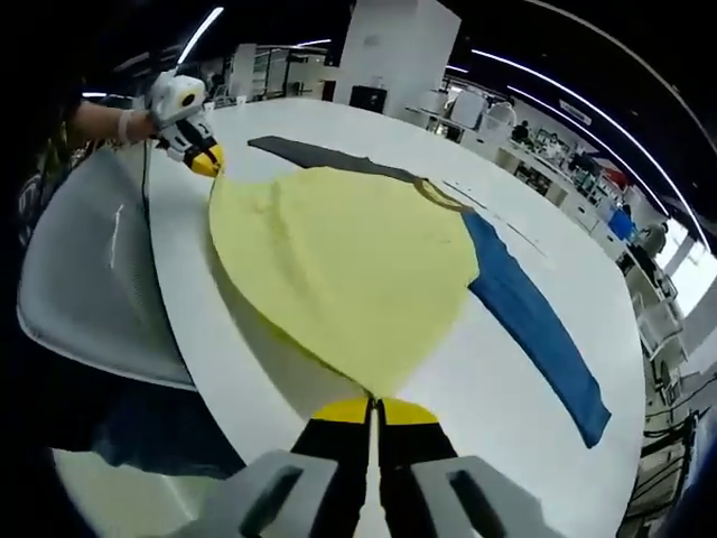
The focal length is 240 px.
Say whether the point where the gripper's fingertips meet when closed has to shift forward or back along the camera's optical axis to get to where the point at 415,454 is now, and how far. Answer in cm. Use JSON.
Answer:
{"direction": "back", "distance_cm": 6.8}

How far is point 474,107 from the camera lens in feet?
5.448

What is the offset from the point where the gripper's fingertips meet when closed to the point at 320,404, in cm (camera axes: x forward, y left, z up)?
(3.0, 4.9, -3.2)

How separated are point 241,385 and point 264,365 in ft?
0.084

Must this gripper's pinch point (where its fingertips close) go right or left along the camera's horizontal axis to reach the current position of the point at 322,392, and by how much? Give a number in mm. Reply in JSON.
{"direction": "left", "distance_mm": 49}

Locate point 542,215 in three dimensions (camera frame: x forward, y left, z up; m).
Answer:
(0.581, -0.541, 0.224)

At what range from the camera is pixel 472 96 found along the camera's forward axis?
1608mm

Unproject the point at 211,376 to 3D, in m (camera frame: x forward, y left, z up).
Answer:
(0.147, 0.128, -0.072)

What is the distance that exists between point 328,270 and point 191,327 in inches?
5.96

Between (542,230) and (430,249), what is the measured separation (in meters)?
0.428

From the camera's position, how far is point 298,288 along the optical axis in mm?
218

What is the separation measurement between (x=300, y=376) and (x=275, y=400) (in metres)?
0.029

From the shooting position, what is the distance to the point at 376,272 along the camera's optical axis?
256mm

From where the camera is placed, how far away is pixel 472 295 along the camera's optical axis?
26.6 cm

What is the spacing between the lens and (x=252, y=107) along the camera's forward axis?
37.03 inches

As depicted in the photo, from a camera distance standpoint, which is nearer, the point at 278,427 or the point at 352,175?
the point at 278,427

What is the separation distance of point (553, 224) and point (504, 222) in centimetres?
32.6

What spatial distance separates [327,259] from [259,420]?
17.5 cm

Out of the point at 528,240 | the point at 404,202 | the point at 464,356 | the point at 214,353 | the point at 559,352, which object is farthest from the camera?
the point at 528,240

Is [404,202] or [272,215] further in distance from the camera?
[404,202]

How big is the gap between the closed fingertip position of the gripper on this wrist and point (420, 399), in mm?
66

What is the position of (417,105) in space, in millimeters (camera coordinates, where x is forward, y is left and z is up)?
(2071, -515, 2049)

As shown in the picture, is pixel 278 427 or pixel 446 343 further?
pixel 446 343

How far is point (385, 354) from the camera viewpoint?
0.643 ft

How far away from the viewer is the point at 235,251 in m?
0.231

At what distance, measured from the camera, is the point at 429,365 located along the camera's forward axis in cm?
19.6

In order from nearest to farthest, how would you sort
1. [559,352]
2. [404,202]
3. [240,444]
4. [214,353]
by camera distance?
[240,444] < [214,353] < [559,352] < [404,202]
